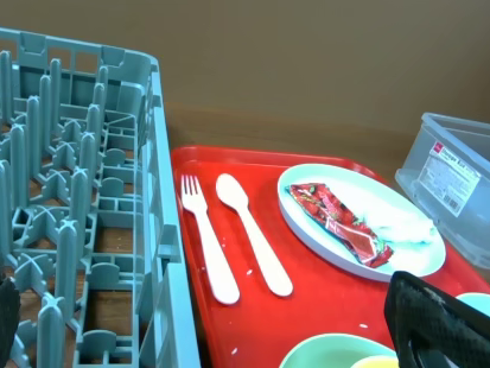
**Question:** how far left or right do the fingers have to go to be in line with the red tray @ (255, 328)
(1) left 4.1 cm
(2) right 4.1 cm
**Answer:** (2)

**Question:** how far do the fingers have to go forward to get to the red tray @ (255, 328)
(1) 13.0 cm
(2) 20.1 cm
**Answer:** (1)

